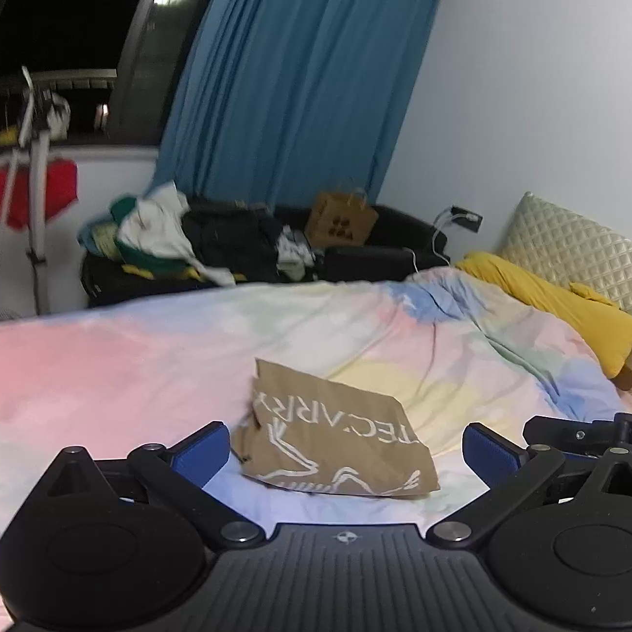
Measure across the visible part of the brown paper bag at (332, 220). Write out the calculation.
True size ≈ 35.9 cm
Edges: (307, 220), (376, 220)
Size in pixels = 376 − 307 = 69 px
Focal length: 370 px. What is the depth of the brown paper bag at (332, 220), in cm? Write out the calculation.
Distance = focal length × true size ÷ size in pixels = 370 × 35.9 ÷ 69 = 192.5 cm
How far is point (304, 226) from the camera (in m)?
1.929
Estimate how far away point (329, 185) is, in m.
1.933
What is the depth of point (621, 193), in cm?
107.1
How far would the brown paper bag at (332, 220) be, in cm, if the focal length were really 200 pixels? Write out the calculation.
Distance = focal length × true size ÷ size in pixels = 200 × 35.9 ÷ 69 = 104.1 cm
